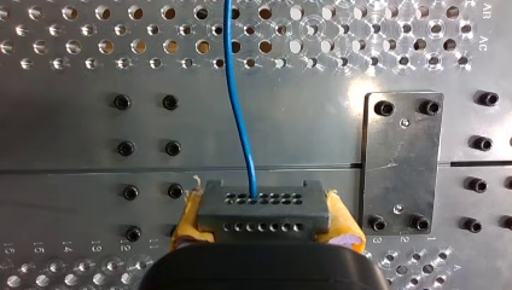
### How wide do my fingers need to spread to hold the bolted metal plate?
~5.1 cm

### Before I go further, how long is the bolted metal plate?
~10.0 cm

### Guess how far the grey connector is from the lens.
~11.5 cm

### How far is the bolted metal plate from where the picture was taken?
~24.9 cm

